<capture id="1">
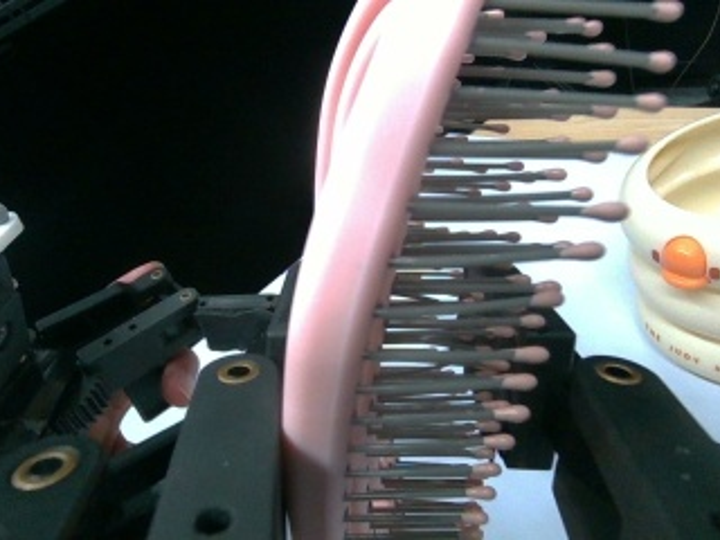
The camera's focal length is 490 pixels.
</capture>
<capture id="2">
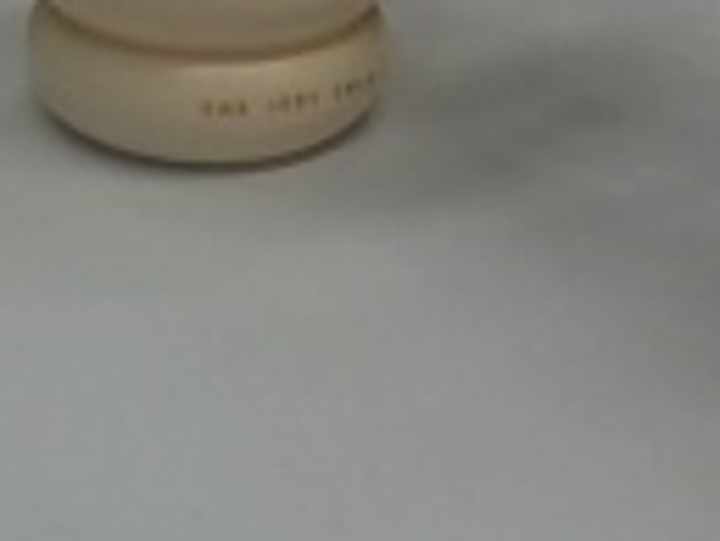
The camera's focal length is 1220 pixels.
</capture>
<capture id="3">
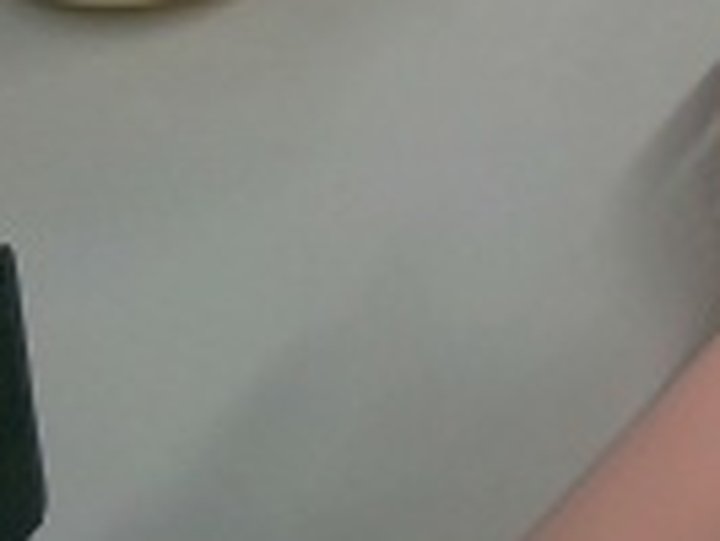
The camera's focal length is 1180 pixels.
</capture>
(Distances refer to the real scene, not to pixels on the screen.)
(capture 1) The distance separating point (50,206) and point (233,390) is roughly one hundred four centimetres.
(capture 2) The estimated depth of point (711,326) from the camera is thirty centimetres.
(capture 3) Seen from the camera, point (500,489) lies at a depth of nineteen centimetres.
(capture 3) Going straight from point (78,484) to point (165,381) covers two centimetres.
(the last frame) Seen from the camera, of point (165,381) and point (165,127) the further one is point (165,127).
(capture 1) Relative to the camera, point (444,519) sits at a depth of eight centimetres.
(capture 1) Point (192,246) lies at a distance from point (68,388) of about ninety-nine centimetres.
